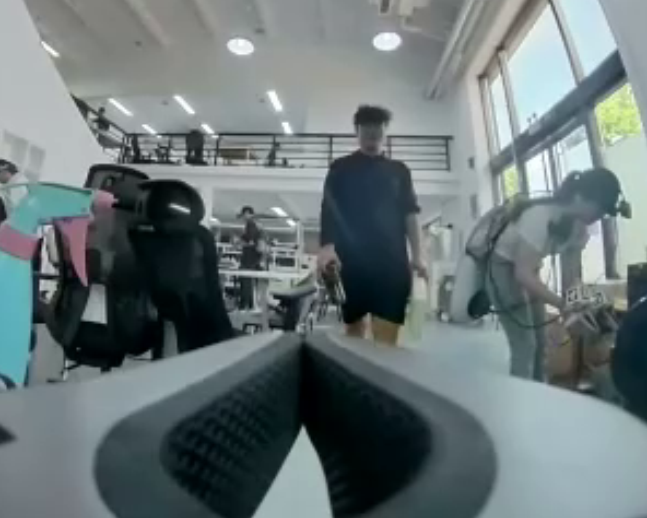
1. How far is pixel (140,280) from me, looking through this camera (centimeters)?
About 128.9 cm.
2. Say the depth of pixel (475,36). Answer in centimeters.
About 425.7 cm.
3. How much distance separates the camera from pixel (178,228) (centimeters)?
About 101.5 cm.
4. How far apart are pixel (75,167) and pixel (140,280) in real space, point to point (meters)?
About 4.404 m.
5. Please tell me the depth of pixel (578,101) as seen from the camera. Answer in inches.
About 112.2 in.
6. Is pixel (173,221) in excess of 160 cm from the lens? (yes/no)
No.
